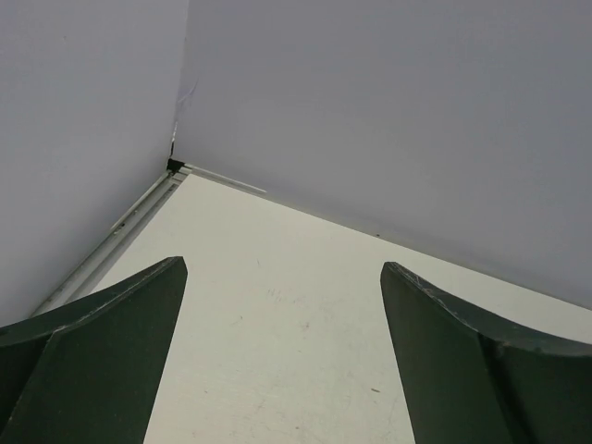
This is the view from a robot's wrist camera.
Input: Estimate the true distance between the point at column 163, row 85 and the point at column 357, row 68. Answer in meters.
Output: 0.331 m.
Input: Estimate the true distance between the point at column 242, row 187 and the point at column 139, row 83. Answer in meters.
Output: 0.301 m.
Input: Estimate the true distance between the point at column 364, row 89 and the point at column 437, row 333. Answer in meters.
Output: 0.609 m.
Input: The point at column 437, row 333 and the point at column 357, row 68: which one is nearer to the camera?
Output: The point at column 437, row 333.
Input: How far away does the point at column 518, row 219 sit from the point where this was shot in meters?
Output: 0.732 m.
Input: I'd like the distance from the camera to the point at column 163, row 85. Answer in meters.
Output: 0.613 m.
Input: I'd like the distance from the camera to the point at column 139, row 83. Answer in meters.
Output: 0.529 m.
